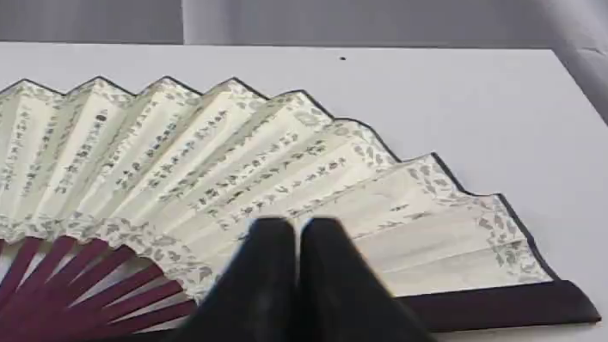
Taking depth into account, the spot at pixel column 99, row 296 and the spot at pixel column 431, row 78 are 348 mm apart.
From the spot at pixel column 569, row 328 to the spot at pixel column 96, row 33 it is 1181 mm.
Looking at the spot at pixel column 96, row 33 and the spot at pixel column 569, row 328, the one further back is the spot at pixel column 96, row 33.
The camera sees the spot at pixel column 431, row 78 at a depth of 634 mm.
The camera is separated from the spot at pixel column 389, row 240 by 439 mm.
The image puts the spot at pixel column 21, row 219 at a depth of 458 mm.
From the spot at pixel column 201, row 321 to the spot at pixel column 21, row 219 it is 403 mm.
